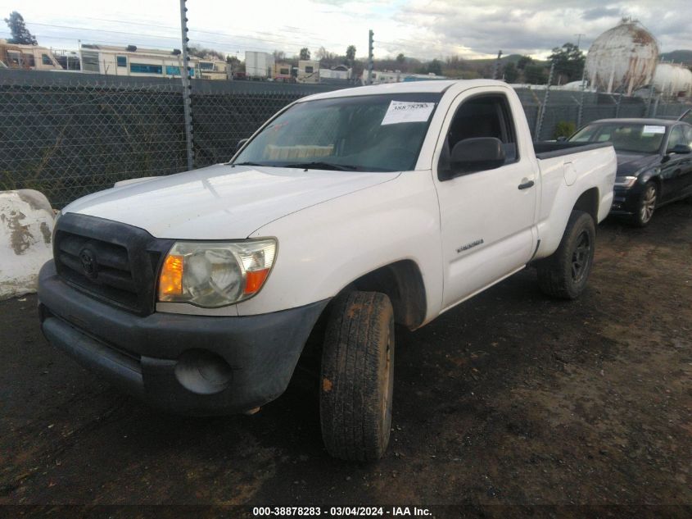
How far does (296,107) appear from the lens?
3.88m

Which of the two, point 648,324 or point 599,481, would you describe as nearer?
point 599,481

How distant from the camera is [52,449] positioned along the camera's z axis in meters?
2.55

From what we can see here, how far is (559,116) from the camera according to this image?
15281mm

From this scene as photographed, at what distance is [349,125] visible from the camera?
128 inches

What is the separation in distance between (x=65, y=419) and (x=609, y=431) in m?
2.93

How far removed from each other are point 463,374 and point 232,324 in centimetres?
188

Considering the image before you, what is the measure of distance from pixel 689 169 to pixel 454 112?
723 centimetres

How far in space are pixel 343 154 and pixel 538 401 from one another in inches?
72.6

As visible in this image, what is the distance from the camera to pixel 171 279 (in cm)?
197

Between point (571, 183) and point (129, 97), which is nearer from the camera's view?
point (571, 183)

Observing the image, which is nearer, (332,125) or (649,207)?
(332,125)

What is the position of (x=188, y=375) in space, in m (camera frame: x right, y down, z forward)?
(-0.61, 0.45, 1.98)

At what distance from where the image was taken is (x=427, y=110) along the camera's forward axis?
3.01m

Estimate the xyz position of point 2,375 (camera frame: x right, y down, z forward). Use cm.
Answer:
(-220, 74, 325)

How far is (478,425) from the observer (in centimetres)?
272

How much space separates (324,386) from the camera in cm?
221

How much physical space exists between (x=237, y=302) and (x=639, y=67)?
129 feet

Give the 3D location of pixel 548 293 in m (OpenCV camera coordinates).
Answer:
(1.79, 0.30, 4.50)

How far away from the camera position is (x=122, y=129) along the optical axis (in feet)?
21.8

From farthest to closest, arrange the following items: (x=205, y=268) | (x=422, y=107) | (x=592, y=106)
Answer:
(x=592, y=106) → (x=422, y=107) → (x=205, y=268)

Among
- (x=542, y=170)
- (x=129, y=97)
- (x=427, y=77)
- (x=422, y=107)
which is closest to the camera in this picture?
(x=422, y=107)

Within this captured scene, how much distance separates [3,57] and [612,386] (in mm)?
29158
